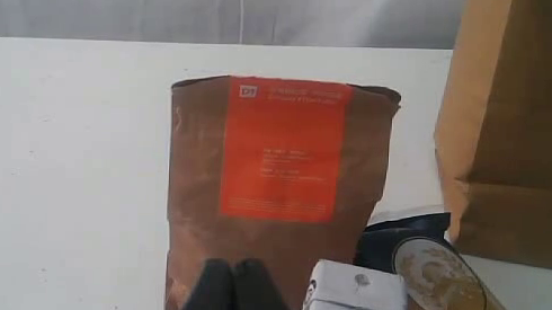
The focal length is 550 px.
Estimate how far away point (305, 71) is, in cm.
68.9
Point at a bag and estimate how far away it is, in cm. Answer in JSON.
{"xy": [278, 160], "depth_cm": 30.8}
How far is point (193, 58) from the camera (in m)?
0.710
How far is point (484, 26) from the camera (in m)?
0.366
